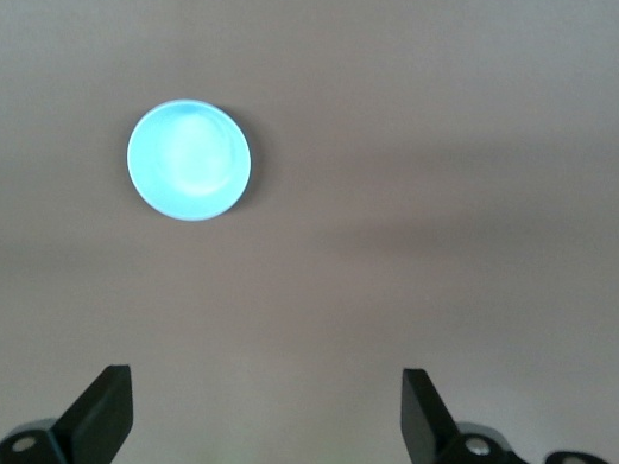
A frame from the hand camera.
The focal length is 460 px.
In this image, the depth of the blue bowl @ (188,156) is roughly 49.3 cm.
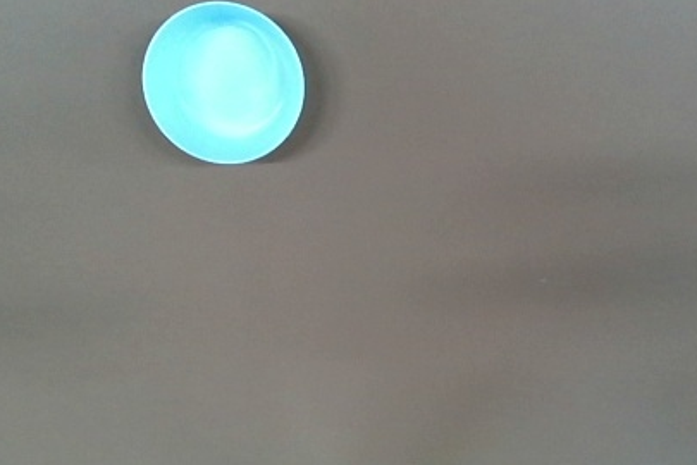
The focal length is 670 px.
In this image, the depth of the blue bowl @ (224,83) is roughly 53.9 cm.
